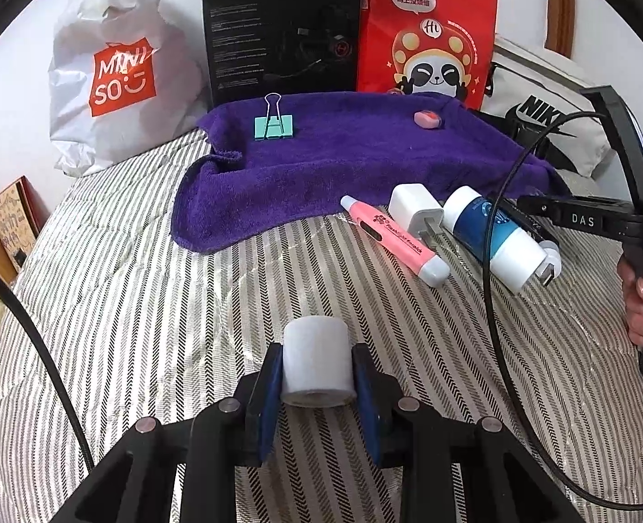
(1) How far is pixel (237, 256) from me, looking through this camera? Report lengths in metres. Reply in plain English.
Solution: The distance between the lens and pixel (237, 256) is 0.167 metres.
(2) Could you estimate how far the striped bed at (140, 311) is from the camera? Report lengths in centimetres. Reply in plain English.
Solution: Measured from the camera, the striped bed at (140, 311) is 13.7 centimetres away.
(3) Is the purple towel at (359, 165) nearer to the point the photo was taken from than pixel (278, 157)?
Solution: yes
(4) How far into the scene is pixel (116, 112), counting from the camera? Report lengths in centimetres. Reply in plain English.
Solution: The distance between the lens and pixel (116, 112) is 22.5 centimetres.
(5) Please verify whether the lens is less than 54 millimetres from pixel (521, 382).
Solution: no
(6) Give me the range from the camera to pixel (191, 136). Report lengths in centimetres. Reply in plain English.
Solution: The camera sees pixel (191, 136) at a depth of 31.9 centimetres.
